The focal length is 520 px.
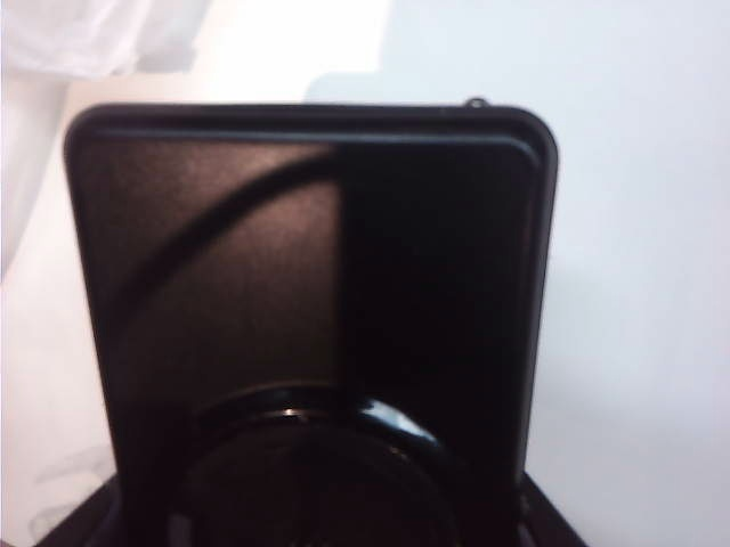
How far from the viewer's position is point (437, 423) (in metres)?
0.078

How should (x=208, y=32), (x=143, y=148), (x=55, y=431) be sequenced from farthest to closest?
(x=55, y=431)
(x=208, y=32)
(x=143, y=148)

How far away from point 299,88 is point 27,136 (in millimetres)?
96

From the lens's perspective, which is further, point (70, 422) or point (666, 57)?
point (70, 422)

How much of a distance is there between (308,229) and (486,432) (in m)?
0.040

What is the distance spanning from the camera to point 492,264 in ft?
0.236

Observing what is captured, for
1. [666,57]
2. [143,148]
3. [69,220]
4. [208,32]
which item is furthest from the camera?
[69,220]

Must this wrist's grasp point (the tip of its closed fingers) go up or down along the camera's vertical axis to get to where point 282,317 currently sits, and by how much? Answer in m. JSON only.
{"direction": "up", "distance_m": 0.030}

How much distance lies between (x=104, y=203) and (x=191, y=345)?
0.078ft

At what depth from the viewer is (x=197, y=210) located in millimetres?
73

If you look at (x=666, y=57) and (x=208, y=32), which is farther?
(x=208, y=32)

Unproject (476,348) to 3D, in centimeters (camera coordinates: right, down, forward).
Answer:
(1.5, 1.1, 7.5)

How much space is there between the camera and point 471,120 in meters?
0.068

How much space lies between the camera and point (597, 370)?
149 mm

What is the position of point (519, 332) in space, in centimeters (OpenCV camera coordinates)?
(2.1, 0.9, 7.4)

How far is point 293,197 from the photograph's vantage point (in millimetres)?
71

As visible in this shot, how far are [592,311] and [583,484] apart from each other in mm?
55

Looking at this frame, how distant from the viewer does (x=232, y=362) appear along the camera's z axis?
3.09 inches

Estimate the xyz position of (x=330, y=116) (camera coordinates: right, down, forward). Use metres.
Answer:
(-0.006, -0.021, 0.070)

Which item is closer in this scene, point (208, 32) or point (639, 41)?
point (639, 41)

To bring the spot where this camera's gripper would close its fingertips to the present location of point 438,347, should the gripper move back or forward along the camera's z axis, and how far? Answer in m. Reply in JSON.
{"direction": "back", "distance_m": 0.021}

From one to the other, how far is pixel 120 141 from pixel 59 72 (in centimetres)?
9.3

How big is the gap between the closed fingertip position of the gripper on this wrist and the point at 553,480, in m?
0.095

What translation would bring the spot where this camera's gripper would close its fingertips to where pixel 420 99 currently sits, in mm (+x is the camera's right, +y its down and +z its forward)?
(23, -85, 50)

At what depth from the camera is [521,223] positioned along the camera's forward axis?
7.0cm

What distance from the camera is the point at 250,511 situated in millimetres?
83

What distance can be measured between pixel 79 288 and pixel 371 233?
165 millimetres
